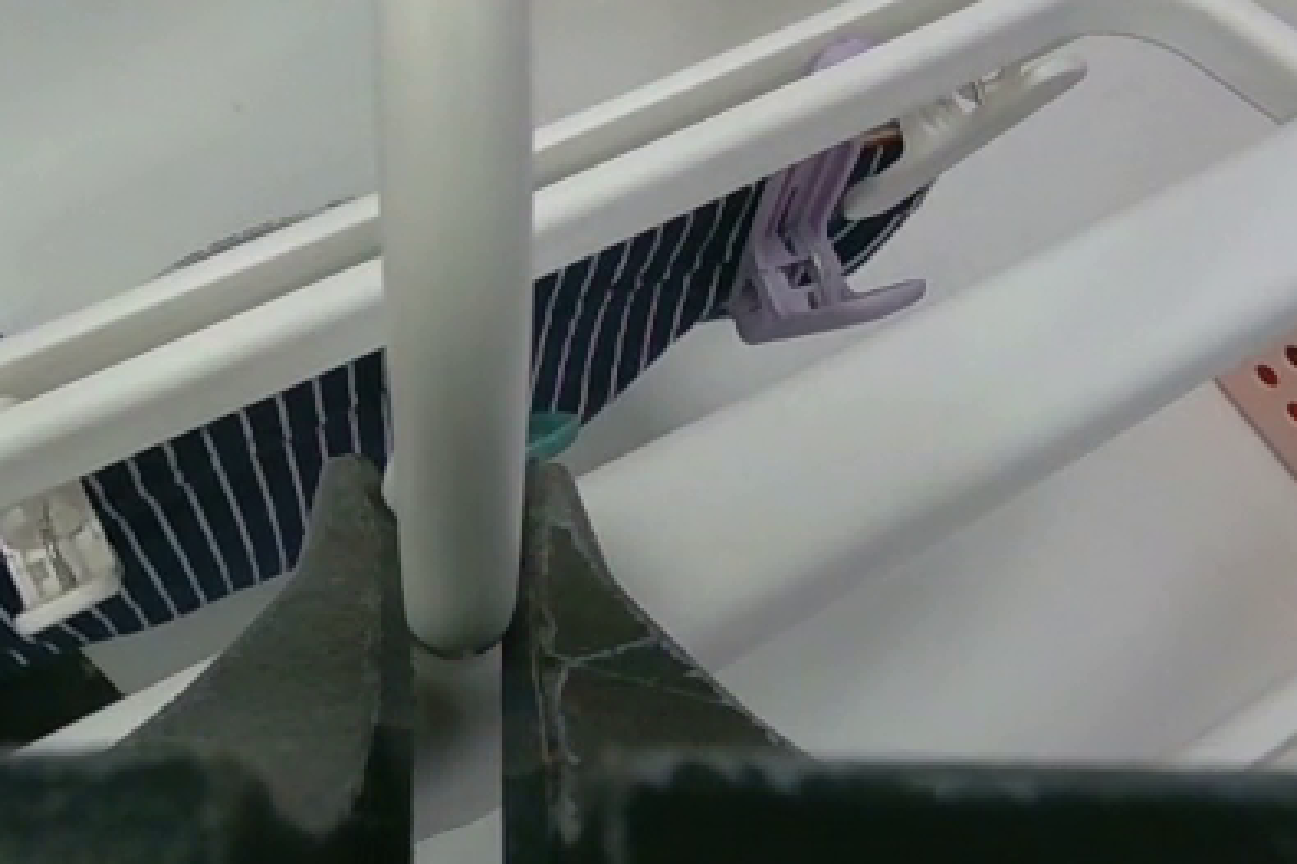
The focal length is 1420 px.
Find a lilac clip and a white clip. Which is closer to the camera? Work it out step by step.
Lilac clip: at (789, 303), depth ≈ 27.2 cm
White clip: at (993, 110), depth ≈ 24.5 cm
Comparison: 24.5 < 27.2
Answer: white clip
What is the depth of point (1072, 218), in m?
0.489
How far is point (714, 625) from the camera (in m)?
0.154
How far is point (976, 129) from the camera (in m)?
0.249
